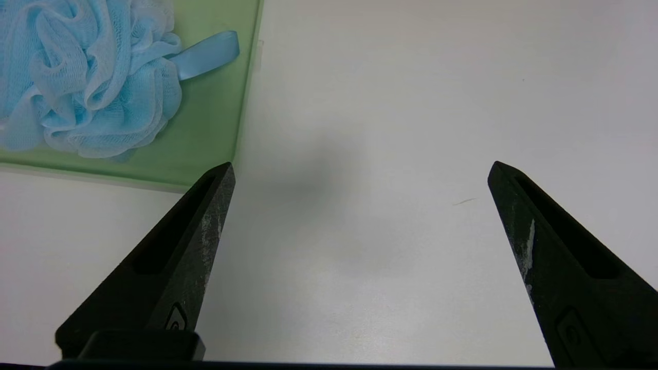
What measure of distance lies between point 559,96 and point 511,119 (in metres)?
0.058

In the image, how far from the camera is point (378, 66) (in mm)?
305

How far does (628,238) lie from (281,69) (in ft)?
1.154

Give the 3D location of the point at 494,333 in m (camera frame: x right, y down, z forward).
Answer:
(0.137, 0.124, 0.279)

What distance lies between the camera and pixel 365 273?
0.906ft

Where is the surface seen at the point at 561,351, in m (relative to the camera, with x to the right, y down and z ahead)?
(0.052, 0.038, 0.075)

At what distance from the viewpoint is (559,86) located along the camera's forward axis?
320 mm

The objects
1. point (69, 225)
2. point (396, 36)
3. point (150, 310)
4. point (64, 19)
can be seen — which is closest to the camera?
point (150, 310)

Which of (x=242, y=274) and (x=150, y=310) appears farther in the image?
(x=242, y=274)

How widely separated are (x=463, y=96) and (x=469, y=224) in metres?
0.118

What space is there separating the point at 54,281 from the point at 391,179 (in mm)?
279

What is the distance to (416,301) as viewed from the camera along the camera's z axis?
27.7 centimetres

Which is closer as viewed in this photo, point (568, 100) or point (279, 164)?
point (279, 164)

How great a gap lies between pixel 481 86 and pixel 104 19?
0.297 metres

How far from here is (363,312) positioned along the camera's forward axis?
27.2 cm

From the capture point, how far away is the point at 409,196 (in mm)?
289

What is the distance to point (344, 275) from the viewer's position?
27.5 cm

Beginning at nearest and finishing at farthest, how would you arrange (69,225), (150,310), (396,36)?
(150,310), (69,225), (396,36)

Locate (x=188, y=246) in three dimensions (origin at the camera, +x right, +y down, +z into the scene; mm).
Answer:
(-33, 14, 76)

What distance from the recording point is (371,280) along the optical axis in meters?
0.276

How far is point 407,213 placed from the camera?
0.287 meters

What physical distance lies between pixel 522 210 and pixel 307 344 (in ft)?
0.723

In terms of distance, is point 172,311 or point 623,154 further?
point 623,154
